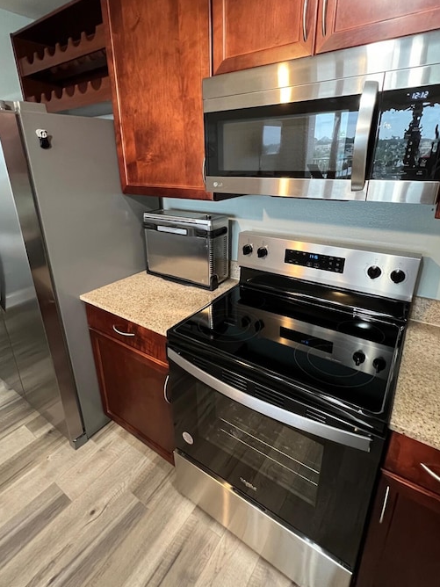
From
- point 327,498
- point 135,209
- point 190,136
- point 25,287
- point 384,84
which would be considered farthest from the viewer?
point 135,209

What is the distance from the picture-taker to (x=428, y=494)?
867 mm

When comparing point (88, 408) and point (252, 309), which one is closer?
point (252, 309)

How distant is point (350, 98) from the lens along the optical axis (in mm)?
835

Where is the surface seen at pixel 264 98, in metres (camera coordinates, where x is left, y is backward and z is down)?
(-0.15, -0.95, -0.64)

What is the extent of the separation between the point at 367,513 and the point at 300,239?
3.24 ft

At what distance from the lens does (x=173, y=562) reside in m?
1.34

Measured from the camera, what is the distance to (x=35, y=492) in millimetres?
1584

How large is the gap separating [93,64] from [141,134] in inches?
30.2

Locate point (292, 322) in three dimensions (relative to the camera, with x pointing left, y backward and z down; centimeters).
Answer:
(-29, -129, 11)

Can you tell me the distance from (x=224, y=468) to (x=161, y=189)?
1214 mm

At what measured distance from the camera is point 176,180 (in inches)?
52.2

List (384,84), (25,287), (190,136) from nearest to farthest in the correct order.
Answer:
(384,84) < (190,136) < (25,287)

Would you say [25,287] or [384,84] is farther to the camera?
[25,287]

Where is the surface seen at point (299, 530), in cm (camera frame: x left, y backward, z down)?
(-27, -114, 79)

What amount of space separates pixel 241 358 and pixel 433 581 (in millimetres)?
794

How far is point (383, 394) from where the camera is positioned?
2.97 ft

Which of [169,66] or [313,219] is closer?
[169,66]

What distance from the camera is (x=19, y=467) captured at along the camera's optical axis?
171 cm

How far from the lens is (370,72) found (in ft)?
2.59

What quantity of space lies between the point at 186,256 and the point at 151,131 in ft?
2.01

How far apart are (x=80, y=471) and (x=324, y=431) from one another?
141 centimetres

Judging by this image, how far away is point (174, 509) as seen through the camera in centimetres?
152
